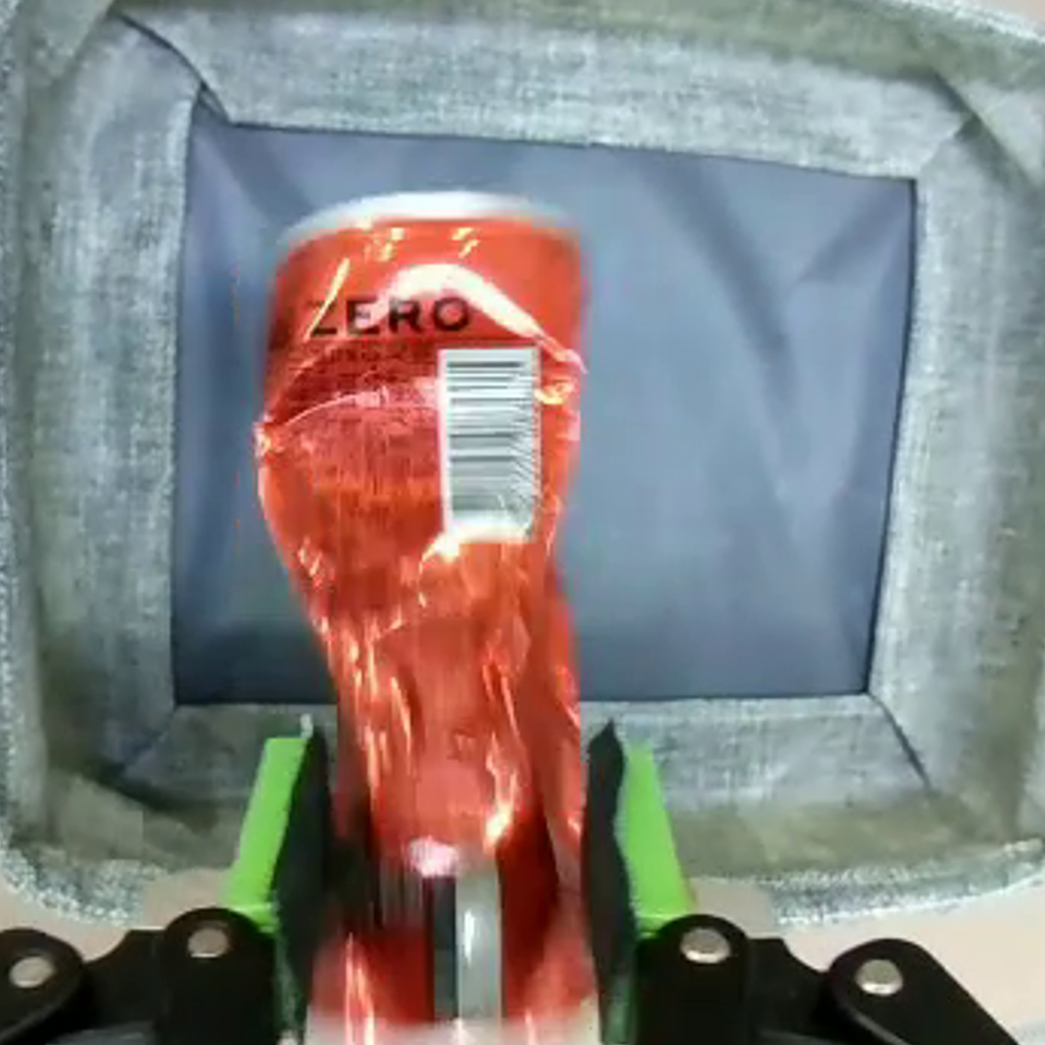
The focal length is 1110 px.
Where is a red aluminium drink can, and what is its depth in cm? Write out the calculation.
Pixel: (423, 359)
Opposite edges: (417, 196), (424, 1019)
Span in the image = √((424 − 417)² + (1019 − 196)²) = 823 px
Physical span ≈ 11.0 cm
Distance = focal length × physical span / span in the image = 1110 × 11.0 / 823 = 14.8 cm
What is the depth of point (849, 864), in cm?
26.4
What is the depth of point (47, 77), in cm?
22.8
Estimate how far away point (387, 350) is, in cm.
13.9
